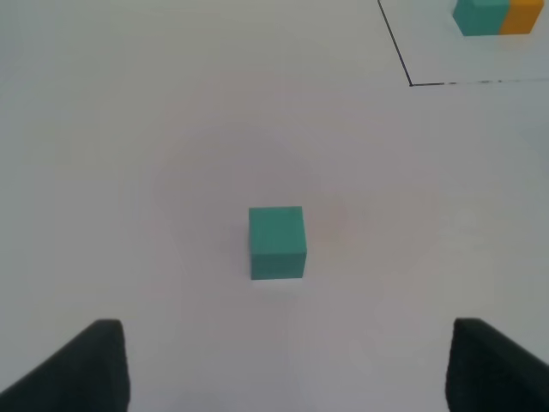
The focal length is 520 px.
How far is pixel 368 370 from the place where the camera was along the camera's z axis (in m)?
0.322

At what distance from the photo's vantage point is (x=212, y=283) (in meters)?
0.356

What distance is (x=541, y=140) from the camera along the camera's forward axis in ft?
1.437

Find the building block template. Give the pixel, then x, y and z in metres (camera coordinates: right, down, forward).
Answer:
(497, 15), at (0.221, -0.185, 0.519)

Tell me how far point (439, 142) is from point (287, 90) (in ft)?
0.458

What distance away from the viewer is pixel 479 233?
0.382m

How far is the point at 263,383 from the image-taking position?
0.316 meters

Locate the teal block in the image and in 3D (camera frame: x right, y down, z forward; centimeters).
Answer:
(278,242), at (0.3, 2.5, 33.1)

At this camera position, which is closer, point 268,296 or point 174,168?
point 268,296

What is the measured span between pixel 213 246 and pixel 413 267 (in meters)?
0.141

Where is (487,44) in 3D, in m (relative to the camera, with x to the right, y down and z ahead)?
(0.209, -0.155, 0.514)

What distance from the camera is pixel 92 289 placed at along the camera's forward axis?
0.352 metres

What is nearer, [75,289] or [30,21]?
[75,289]

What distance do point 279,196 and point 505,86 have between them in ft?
0.795

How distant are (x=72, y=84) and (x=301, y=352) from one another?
315 millimetres

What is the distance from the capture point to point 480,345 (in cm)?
9.8

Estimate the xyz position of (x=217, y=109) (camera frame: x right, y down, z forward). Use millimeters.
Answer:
(-49, -82, 455)

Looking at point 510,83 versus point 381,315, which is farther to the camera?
point 510,83

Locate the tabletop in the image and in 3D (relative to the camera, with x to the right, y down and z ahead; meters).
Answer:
(129, 172), at (-0.113, -0.024, 0.411)

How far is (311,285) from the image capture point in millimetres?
356
